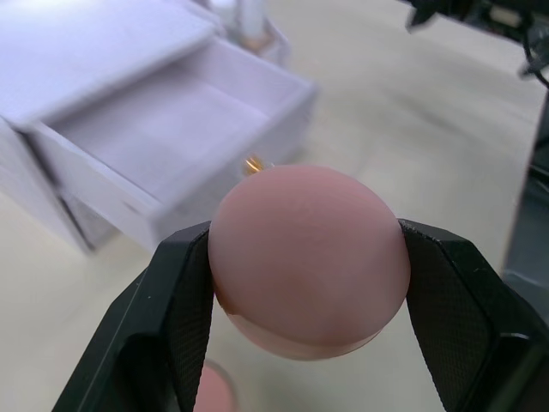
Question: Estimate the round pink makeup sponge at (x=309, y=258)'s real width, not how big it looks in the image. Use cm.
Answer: about 5.1 cm

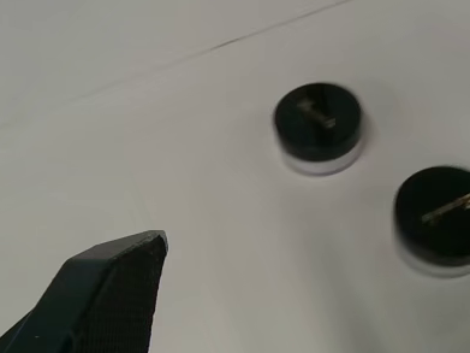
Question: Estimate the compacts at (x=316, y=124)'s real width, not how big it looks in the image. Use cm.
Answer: about 5.0 cm

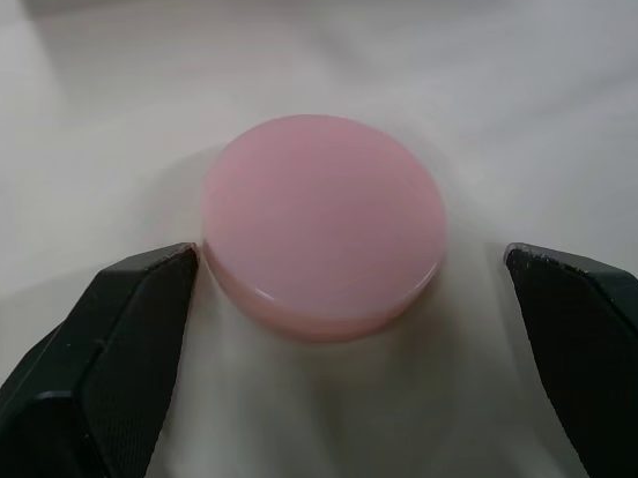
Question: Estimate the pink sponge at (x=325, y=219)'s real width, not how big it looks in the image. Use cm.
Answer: about 5.1 cm

